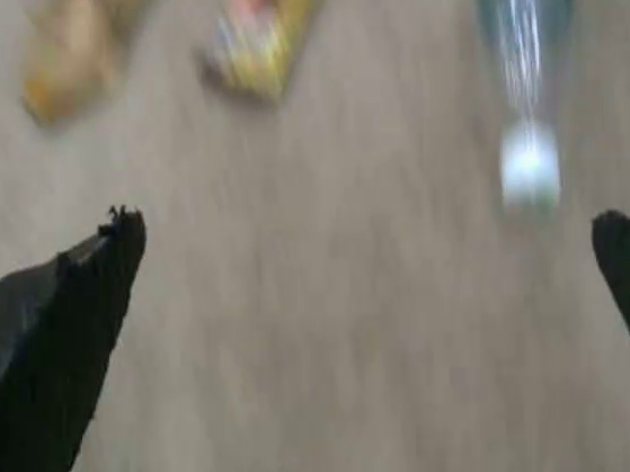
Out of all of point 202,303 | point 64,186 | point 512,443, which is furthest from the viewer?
point 64,186

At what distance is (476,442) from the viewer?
0.988ft

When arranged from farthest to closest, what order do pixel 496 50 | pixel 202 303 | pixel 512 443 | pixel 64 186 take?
pixel 64 186
pixel 202 303
pixel 496 50
pixel 512 443

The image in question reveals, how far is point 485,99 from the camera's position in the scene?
362 mm

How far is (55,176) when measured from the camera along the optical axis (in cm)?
47.6

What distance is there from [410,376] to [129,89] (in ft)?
1.018

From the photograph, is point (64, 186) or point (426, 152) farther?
point (64, 186)

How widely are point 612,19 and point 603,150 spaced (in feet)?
0.237

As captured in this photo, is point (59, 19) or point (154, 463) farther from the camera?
point (59, 19)

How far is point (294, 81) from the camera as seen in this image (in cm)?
41.9

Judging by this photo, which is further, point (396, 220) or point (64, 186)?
point (64, 186)

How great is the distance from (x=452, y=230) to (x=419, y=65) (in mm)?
99

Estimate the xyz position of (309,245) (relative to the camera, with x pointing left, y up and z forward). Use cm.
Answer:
(0.4, -0.5, 37.3)

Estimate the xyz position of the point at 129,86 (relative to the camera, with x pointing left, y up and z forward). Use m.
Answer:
(0.161, 0.098, 0.479)

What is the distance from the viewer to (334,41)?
418 millimetres

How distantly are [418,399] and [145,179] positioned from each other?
9.95 inches

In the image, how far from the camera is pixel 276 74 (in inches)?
16.63

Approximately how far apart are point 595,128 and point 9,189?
1.547 ft

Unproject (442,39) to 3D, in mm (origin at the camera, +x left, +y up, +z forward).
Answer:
(-90, 104, 387)

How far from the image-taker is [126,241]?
11.2 centimetres

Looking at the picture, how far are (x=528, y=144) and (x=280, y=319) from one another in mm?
174

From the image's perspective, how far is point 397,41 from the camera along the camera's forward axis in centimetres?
39.9

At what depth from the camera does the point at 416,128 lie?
0.372m
